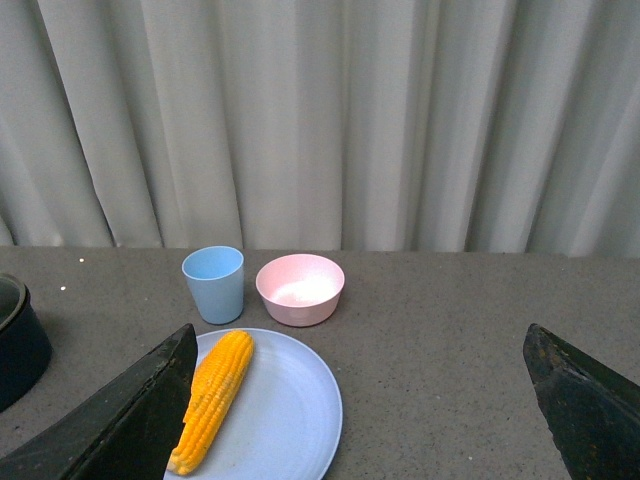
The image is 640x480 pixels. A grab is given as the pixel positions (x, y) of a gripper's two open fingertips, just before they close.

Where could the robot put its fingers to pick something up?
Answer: [[182, 302], [253, 286]]

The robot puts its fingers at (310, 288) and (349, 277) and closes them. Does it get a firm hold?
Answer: Yes

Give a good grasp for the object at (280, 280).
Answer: [[314, 296], [359, 302]]

